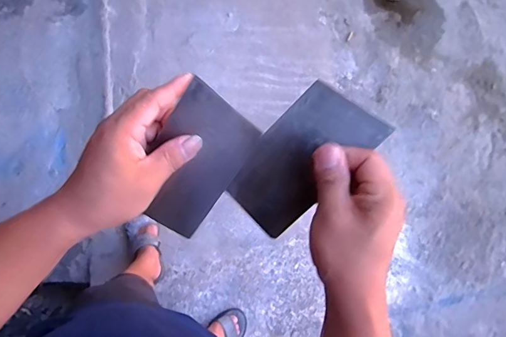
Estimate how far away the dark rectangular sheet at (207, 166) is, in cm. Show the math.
Opposite edges: (228, 103), (153, 219)
Actual span ≈ 11.8 cm
Span in the image = √((228 - 153)² + (219 - 103)²) = 138 px
Focal length ≈ 400 px
Distance from the camera = focal length × actual span / span in the image = 400 × 11.8 / 138 = 34.2 cm
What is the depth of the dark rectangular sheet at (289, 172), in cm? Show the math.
Opposite edges: (358, 105), (249, 214)
Actual span ≈ 13.3 cm
Span in the image = √((358 - 249)² + (214 - 105)²) = 154 px
Distance from the camera = focal length × actual span / span in the image = 400 × 13.3 / 154 = 34.5 cm
